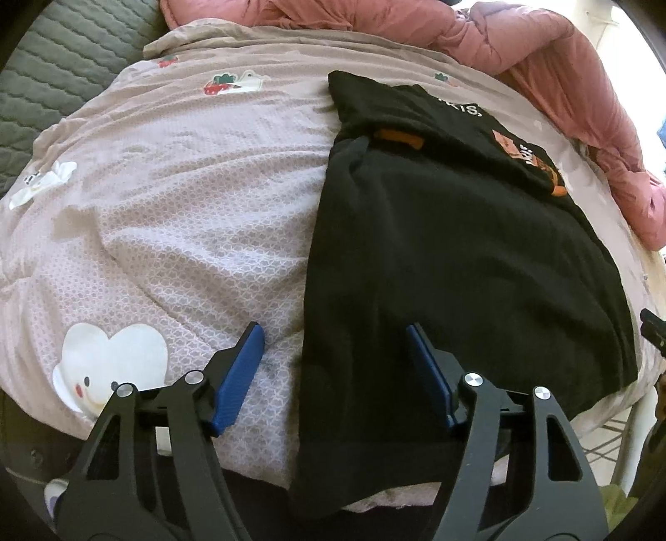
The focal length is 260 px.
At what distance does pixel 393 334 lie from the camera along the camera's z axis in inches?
4.53

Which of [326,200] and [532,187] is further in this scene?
[532,187]

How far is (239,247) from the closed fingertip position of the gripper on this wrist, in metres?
0.067

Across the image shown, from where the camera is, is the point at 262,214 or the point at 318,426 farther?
the point at 262,214

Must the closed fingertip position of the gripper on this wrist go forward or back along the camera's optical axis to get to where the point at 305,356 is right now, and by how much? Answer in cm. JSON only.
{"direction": "back", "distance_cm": 2.5}

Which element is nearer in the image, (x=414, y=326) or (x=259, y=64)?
(x=414, y=326)

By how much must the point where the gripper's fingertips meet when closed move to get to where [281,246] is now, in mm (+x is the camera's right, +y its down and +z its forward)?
(-28, -46, 7)

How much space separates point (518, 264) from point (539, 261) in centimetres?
3.7

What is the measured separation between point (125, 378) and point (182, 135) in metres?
0.223

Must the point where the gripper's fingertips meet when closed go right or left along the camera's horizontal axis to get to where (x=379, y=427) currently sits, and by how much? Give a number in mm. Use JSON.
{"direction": "right", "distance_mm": 20}

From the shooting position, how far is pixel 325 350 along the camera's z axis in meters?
0.105

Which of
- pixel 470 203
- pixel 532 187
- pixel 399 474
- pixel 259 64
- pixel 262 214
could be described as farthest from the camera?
pixel 259 64

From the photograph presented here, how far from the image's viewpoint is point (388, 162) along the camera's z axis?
0.184m

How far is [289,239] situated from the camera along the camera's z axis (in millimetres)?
141

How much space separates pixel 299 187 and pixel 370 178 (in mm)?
48

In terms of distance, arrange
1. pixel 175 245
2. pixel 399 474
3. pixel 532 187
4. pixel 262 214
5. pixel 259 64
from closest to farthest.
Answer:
pixel 399 474
pixel 175 245
pixel 262 214
pixel 532 187
pixel 259 64

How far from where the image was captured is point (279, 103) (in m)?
0.245

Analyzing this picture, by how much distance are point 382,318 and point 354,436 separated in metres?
0.056

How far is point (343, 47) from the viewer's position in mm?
413

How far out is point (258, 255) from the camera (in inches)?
5.16

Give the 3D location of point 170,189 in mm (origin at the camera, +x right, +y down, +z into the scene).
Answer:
(-106, -50, 138)

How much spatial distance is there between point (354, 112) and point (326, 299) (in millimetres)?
206

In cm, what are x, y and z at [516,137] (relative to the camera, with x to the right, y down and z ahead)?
(32.5, -22.7, 32.6)

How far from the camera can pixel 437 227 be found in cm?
15.5

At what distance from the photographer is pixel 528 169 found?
9.60 inches

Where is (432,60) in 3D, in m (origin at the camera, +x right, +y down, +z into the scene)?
(0.237, -0.487, 0.429)

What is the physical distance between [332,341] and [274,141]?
0.182m
